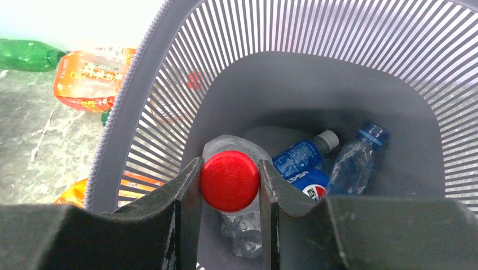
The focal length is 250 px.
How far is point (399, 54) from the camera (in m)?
0.214
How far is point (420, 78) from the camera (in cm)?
21.9
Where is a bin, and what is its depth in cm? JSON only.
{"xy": [313, 66], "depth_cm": 26.2}
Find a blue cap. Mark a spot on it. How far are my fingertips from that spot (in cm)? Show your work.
Where the fingertips would meet: pixel (233, 164), depth ≈ 14.9 cm
Blue cap: pixel (372, 131), depth ≈ 28.9 cm
Ahead = object depth - fingertip depth = 28.9 - 14.9 = 14.0 cm
Right of the fingertips ≈ 15.9 cm
Down from the fingertips ≈ -2.1 cm
Distance = sqrt(ahead^2 + right^2 + down^2) = sqrt(14.0^2 + 15.9^2 + (-2.1)^2) = 21.3 cm
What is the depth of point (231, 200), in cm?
12.2
